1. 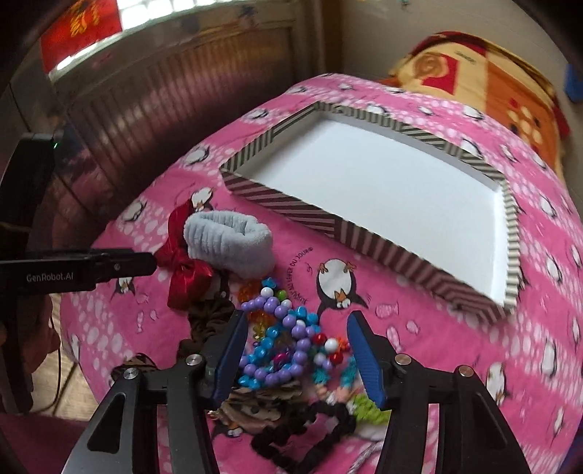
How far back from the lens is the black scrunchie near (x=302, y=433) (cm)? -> 10.8
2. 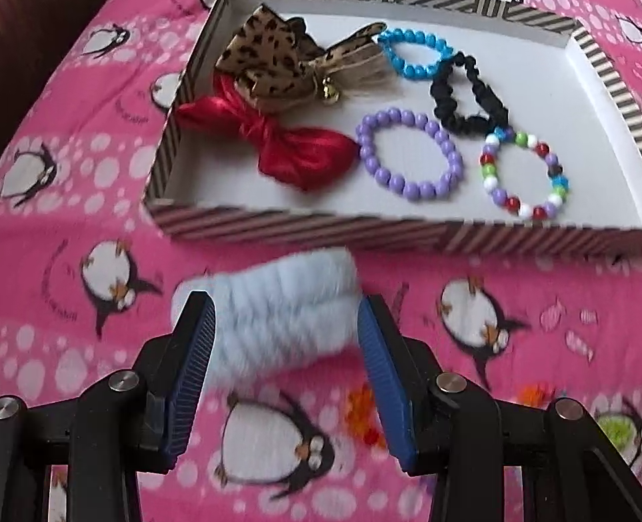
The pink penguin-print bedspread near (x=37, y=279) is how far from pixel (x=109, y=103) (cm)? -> 13.9
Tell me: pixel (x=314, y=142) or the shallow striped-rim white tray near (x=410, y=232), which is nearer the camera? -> shallow striped-rim white tray near (x=410, y=232)
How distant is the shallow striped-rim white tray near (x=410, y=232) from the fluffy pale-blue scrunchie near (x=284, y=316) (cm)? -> 7.4
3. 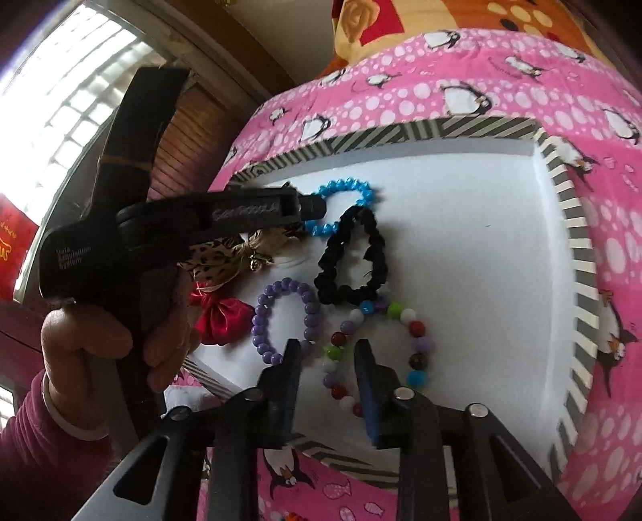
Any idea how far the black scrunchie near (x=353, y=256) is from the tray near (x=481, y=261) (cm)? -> 8.8
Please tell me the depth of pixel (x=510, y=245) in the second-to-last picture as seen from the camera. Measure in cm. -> 20.3
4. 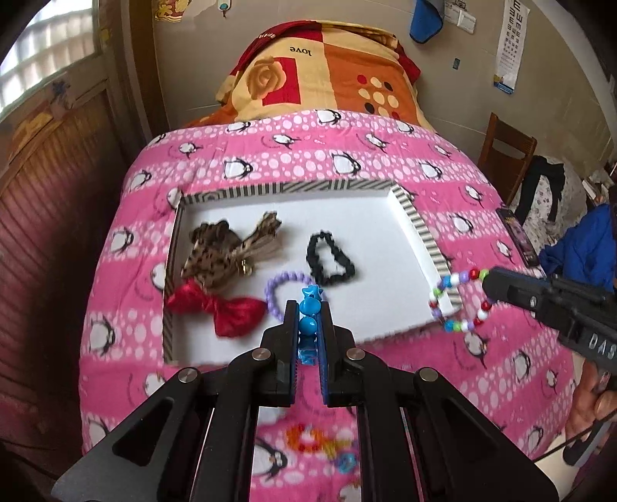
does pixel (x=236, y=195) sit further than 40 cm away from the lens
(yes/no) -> No.
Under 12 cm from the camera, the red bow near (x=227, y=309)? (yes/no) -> No.
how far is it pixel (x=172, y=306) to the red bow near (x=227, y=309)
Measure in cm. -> 5.9
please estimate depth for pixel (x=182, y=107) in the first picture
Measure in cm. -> 36.4
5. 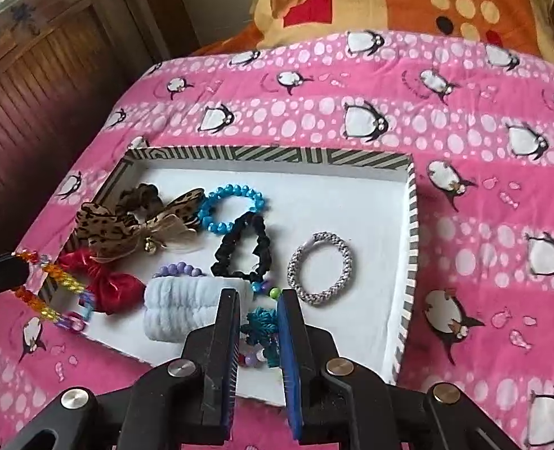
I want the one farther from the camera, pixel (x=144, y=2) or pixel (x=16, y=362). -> pixel (x=144, y=2)
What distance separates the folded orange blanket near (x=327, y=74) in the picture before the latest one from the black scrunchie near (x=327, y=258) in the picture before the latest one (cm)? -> 48.0
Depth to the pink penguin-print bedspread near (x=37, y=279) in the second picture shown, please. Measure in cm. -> 19.6
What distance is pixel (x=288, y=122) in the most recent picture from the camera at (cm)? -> 40.3
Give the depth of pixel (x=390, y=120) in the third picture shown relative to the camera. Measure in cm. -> 21.3
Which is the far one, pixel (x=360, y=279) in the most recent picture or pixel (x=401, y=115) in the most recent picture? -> pixel (x=401, y=115) in the most recent picture
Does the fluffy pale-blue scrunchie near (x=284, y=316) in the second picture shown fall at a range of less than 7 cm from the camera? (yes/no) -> No.
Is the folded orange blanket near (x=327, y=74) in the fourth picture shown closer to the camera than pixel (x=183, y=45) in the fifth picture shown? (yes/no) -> Yes.
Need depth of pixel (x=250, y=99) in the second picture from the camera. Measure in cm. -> 22.1
